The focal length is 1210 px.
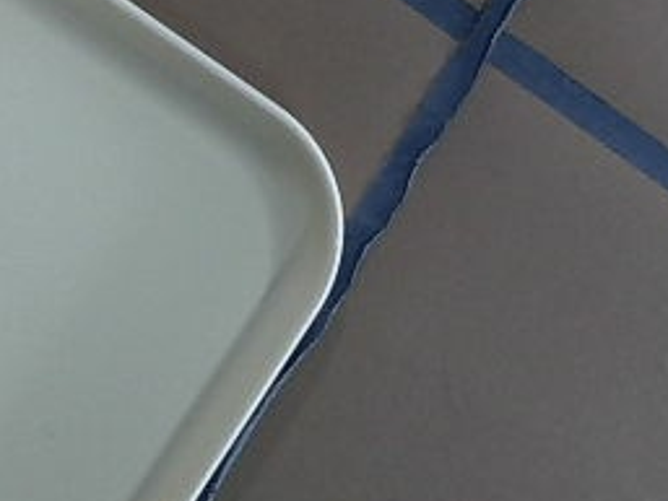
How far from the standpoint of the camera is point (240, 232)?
29.3 cm

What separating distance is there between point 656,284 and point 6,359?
167 millimetres

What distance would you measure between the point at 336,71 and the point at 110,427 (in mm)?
100

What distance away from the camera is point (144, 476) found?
29.1 cm

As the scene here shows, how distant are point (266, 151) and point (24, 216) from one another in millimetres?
56

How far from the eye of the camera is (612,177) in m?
0.320

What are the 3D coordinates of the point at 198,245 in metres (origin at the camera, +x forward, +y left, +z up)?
(0.291, 0.032, 0.001)

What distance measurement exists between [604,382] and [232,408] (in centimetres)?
10.1

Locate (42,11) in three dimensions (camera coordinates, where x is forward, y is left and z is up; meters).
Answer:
(0.280, 0.066, 0.055)

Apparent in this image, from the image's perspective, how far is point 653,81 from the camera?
32.1cm

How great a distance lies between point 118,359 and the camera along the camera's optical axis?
0.946 feet

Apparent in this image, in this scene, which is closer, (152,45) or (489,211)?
(152,45)

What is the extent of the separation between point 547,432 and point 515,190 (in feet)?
0.212

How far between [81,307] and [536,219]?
116 millimetres

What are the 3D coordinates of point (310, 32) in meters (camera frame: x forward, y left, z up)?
(0.297, 0.006, 0.054)

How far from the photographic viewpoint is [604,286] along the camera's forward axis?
0.321 metres

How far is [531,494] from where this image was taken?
319 millimetres

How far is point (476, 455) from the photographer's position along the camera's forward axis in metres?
0.314

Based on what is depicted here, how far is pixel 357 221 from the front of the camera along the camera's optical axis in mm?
303
